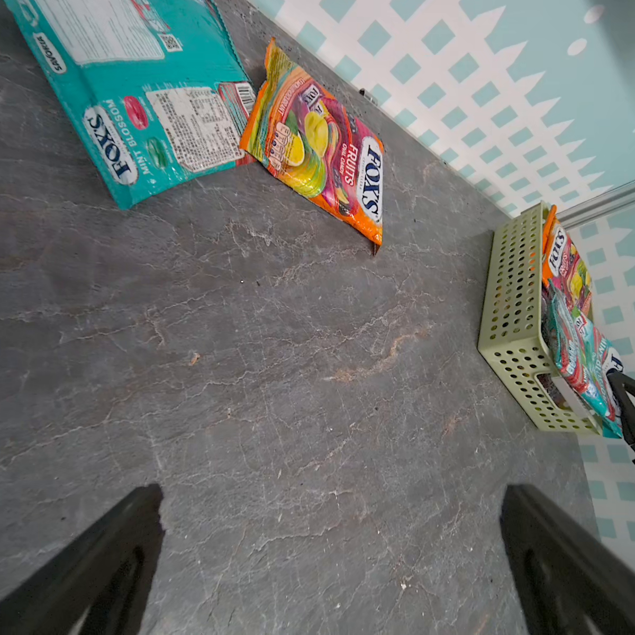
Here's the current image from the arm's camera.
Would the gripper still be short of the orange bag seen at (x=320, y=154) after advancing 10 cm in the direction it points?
Yes.
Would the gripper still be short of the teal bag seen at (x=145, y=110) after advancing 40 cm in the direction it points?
No.
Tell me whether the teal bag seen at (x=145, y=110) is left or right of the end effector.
left
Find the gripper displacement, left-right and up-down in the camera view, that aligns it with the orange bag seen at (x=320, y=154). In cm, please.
0.6 to the left / 5.8 up
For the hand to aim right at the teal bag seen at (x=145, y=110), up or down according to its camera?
up
